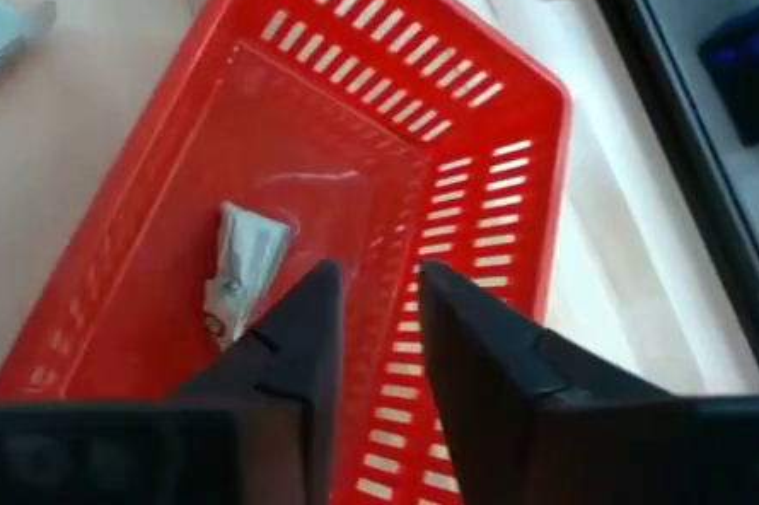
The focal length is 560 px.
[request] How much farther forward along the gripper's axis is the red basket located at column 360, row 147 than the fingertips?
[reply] About 100 millimeters.
